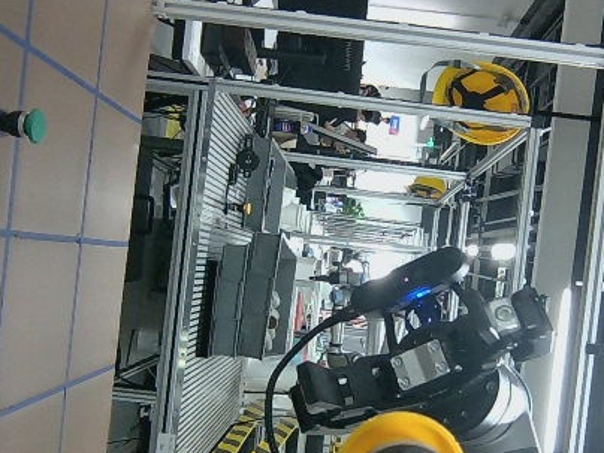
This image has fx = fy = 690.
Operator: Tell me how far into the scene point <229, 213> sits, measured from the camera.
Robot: 2.35 m
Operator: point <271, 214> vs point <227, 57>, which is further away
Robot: point <271, 214>
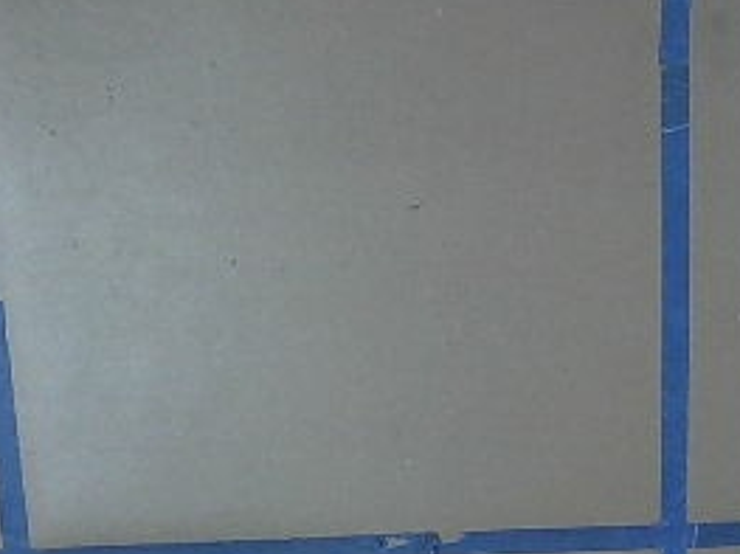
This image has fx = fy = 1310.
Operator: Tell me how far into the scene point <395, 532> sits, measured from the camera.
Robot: 0.50 m
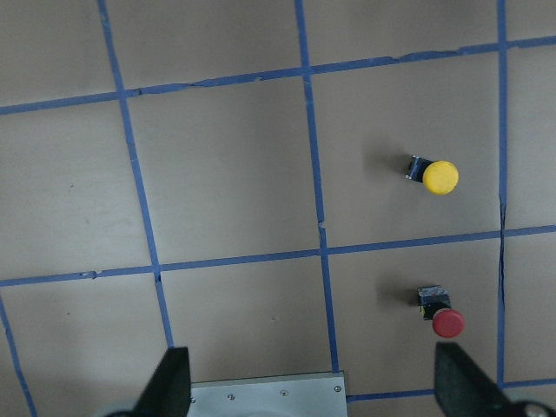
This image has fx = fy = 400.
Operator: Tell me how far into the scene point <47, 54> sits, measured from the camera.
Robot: 0.51 m
